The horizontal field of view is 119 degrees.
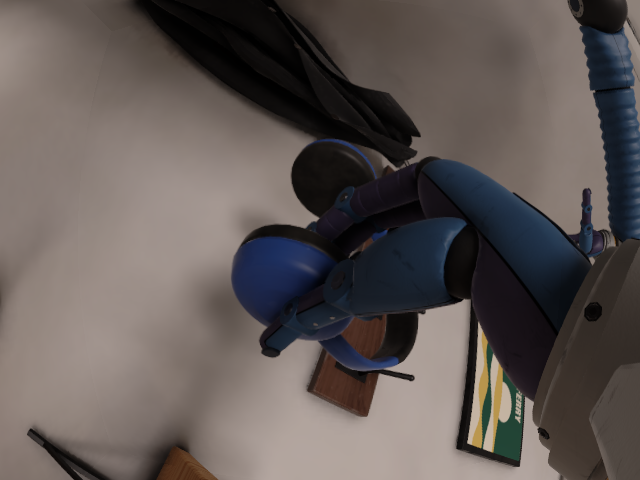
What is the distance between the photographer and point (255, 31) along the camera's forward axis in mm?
485

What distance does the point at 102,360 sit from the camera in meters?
0.250

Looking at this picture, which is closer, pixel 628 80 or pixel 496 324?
pixel 496 324

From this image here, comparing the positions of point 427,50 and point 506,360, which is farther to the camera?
point 427,50

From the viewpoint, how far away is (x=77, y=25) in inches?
15.04

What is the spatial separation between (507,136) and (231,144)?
2.028 feet

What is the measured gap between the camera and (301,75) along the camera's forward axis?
0.566 metres

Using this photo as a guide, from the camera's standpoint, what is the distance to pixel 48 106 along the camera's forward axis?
0.306 metres

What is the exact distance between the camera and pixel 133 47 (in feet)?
1.469

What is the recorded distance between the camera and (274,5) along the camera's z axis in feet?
1.715

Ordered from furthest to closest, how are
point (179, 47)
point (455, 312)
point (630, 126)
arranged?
1. point (455, 312)
2. point (179, 47)
3. point (630, 126)

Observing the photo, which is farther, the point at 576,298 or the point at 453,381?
the point at 453,381

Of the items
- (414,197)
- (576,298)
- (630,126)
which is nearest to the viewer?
(576,298)

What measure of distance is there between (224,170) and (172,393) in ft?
1.070

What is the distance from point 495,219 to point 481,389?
0.665m

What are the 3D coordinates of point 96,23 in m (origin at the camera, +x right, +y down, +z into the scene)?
(-0.472, -0.457, 0.413)

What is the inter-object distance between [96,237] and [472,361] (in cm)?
71.7

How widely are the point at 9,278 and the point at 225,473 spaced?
1.067 feet

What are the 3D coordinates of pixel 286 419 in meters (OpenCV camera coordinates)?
(-0.042, 0.223, 0.338)

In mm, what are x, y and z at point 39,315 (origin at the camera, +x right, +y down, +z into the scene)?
(-297, 80, 224)

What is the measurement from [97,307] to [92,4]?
69.9cm

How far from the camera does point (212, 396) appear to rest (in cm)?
30.3

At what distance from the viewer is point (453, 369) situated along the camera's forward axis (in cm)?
56.1
